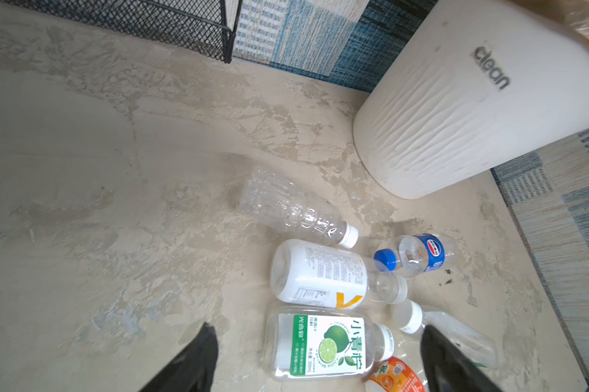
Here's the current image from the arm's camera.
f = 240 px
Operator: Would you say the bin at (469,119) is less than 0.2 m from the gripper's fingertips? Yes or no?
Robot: No
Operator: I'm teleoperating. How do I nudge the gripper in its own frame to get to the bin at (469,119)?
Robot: 0.186 m to the right, 0.043 m up and 0.247 m forward
